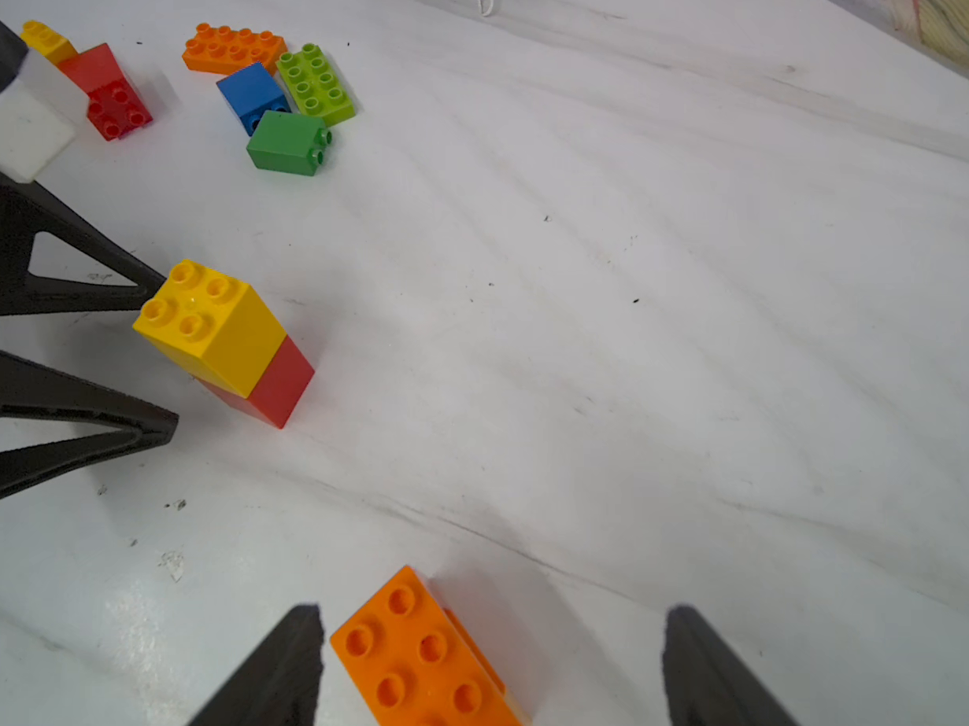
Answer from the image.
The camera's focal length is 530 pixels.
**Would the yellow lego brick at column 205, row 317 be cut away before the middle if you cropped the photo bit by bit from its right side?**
No.

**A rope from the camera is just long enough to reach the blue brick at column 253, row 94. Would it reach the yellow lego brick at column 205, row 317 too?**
Yes.

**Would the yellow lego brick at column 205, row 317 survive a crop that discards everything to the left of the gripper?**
No.

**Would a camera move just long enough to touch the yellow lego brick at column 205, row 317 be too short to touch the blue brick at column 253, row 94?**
Yes.

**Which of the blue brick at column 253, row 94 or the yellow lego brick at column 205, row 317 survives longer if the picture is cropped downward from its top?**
The yellow lego brick.

